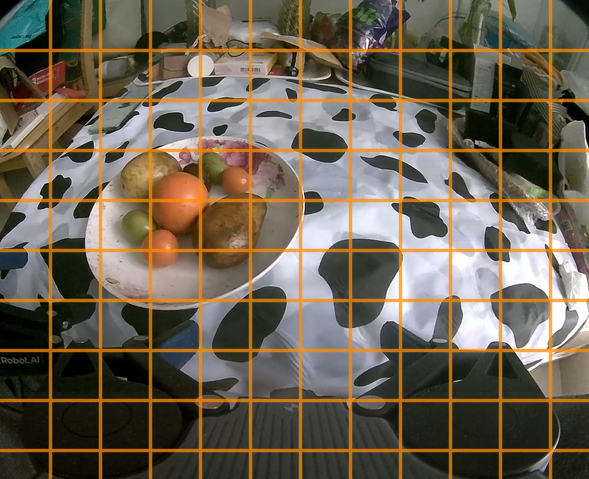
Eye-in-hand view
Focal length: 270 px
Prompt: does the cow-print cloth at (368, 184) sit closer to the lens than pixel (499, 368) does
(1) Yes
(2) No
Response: 2

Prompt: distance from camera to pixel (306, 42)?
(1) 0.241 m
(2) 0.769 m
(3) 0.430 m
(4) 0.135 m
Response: 3

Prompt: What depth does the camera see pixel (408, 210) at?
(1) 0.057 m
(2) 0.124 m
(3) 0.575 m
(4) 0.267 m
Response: 4

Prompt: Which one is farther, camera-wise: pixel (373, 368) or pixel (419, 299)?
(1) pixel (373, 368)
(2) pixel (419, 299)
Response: 2

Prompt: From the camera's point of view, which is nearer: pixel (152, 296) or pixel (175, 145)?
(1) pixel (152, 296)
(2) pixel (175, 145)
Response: 1

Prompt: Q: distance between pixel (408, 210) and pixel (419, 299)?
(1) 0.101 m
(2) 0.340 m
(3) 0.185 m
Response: 1

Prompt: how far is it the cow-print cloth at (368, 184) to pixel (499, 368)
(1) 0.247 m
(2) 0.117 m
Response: 1

